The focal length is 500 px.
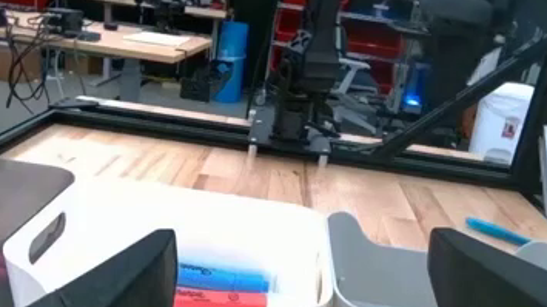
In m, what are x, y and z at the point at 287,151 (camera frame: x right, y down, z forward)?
(0.021, -0.002, 0.775)

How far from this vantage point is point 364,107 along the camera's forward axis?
12.758ft

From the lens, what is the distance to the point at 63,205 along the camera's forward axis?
0.352 m

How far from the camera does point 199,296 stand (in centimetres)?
38.0

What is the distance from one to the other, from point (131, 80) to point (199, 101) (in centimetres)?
81.3

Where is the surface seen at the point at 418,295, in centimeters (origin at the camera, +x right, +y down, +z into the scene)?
(12.1, 11.9, 41.7)

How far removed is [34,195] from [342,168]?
18.43 inches

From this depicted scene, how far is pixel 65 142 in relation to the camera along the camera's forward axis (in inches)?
28.31

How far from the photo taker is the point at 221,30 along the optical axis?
3333 mm

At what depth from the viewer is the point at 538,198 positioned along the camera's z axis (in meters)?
0.763

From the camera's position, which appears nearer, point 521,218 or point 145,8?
point 521,218

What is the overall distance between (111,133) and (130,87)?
1.555 meters

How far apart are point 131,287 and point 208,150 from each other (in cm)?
70.0

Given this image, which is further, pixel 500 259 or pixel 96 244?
pixel 96 244

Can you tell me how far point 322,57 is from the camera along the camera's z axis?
0.701 m

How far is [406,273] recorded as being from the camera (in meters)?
0.412

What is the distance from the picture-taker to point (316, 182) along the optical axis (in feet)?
2.310

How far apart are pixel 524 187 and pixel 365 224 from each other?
13.14 inches

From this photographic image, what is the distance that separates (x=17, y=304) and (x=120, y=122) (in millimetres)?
546

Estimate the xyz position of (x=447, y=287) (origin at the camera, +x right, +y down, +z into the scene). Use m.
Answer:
(0.034, 0.027, 0.098)

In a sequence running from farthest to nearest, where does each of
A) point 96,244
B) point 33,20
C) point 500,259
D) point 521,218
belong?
point 33,20
point 521,218
point 96,244
point 500,259

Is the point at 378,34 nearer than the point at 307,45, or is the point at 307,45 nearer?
the point at 307,45

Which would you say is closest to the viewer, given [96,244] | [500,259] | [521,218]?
[500,259]
